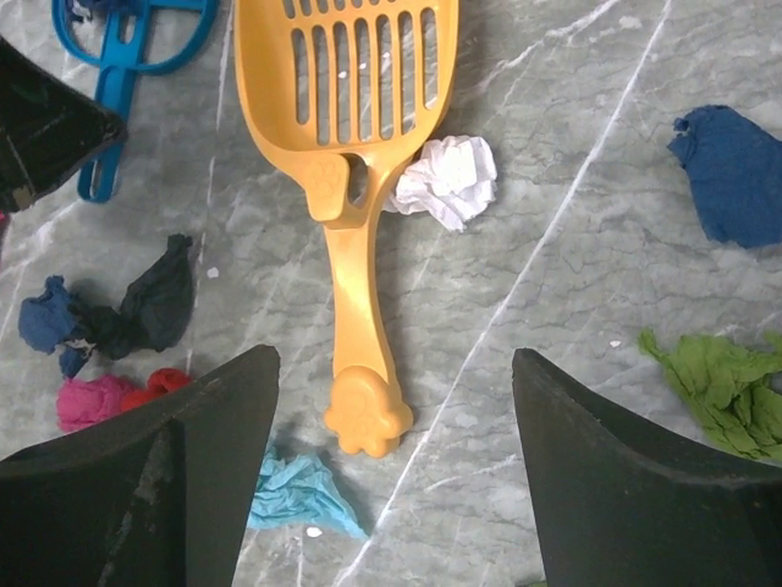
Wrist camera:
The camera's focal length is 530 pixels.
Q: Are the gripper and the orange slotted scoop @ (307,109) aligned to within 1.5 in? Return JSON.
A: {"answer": false}
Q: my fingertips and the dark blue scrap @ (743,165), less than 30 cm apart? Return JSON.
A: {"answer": true}
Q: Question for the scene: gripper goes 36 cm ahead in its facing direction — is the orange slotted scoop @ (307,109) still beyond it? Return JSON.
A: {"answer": false}
